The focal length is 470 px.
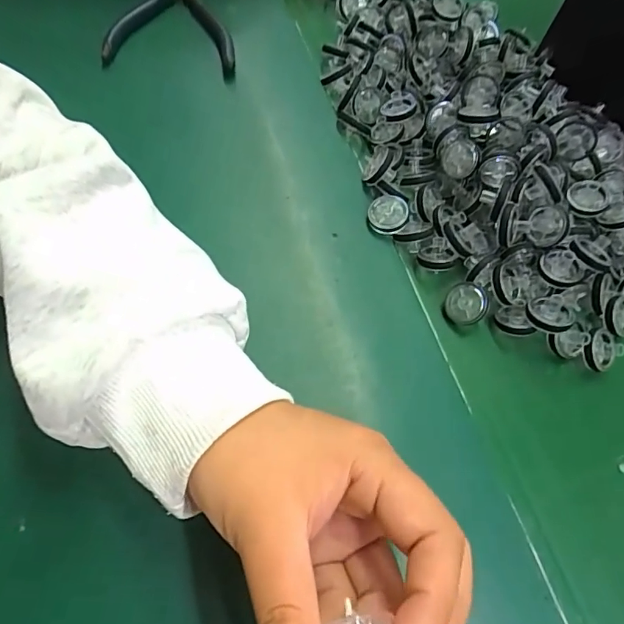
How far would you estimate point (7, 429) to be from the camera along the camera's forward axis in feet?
0.731

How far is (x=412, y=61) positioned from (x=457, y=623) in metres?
0.344

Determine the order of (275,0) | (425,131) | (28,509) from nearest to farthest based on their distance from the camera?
(28,509) → (425,131) → (275,0)

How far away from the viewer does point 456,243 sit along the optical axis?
285mm

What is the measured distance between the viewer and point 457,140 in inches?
11.96

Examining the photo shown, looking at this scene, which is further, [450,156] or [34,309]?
[450,156]

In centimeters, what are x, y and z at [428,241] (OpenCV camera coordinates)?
(7.2, -4.4, 29.4)

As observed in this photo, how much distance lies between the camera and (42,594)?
0.644 ft

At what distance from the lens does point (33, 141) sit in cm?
22.0

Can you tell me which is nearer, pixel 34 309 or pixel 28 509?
pixel 34 309

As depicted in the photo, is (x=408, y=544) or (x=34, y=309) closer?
(x=408, y=544)

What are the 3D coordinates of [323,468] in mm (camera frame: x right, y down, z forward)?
(4, 53, 160)

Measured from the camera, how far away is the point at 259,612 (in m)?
0.135

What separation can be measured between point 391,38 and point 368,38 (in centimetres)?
1.7

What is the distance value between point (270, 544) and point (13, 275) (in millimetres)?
133

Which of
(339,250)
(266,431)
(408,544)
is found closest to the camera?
(408,544)

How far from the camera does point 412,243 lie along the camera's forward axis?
0.297 meters

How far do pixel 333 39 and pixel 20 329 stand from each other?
31.5 centimetres

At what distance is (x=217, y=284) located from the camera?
0.215 meters

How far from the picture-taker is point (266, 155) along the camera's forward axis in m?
0.368

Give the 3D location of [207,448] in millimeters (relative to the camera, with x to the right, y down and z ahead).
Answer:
(-37, 48, 165)

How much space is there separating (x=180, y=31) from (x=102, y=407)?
303 mm

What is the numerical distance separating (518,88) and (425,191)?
4.01 inches
